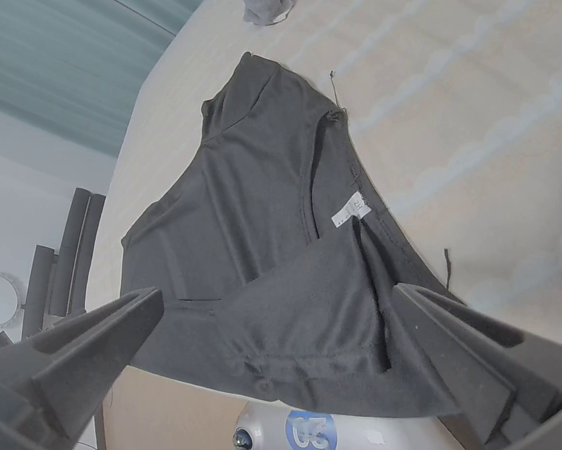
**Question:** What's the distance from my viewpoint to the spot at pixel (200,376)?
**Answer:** It's roughly 26.5 centimetres from the lens.

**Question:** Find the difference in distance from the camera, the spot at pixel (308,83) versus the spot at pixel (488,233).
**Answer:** Close to 12.3 centimetres.

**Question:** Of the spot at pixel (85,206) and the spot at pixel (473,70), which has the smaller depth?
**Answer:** The spot at pixel (473,70), I think.

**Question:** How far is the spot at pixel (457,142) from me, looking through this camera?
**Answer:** Around 13.9 centimetres.

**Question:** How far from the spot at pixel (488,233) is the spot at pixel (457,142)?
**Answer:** approx 6.1 centimetres

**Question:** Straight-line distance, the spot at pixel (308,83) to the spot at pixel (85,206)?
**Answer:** They're about 258.3 centimetres apart.

